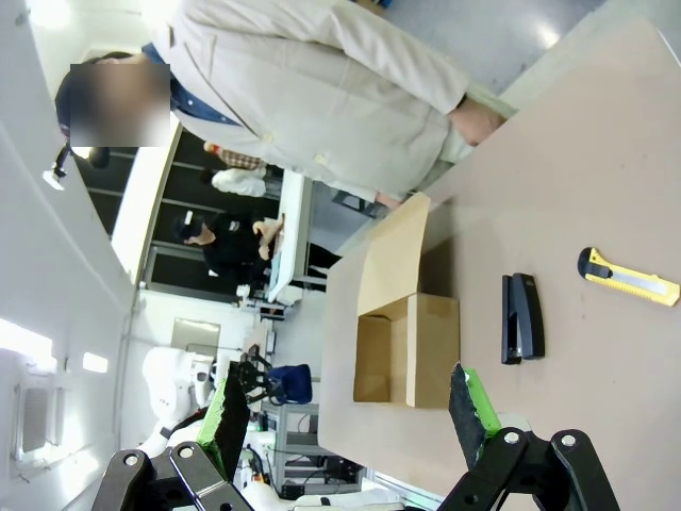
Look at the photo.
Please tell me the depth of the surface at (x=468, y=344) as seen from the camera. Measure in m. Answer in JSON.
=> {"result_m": 0.59}
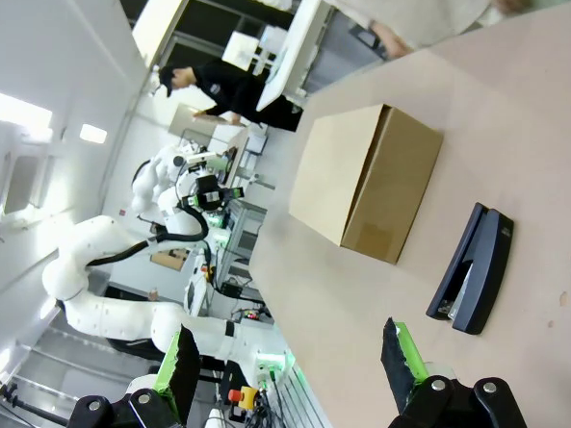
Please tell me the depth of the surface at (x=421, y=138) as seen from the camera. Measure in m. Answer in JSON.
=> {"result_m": 0.42}
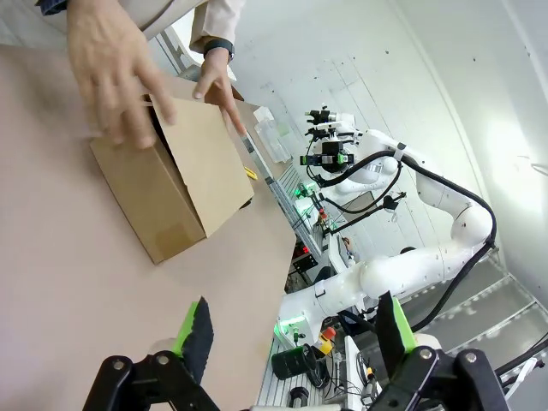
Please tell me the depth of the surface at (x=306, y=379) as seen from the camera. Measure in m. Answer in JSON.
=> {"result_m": 0.89}
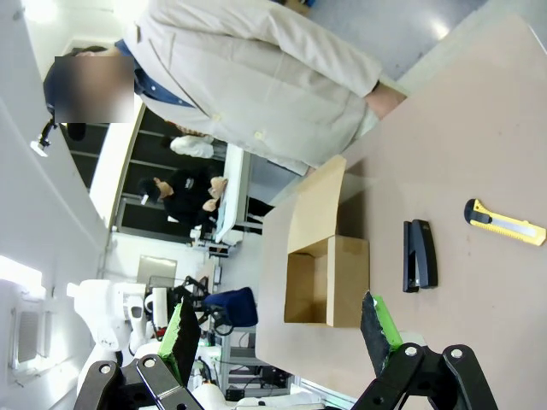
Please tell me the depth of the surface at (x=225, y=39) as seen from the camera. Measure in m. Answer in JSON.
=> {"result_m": 0.60}
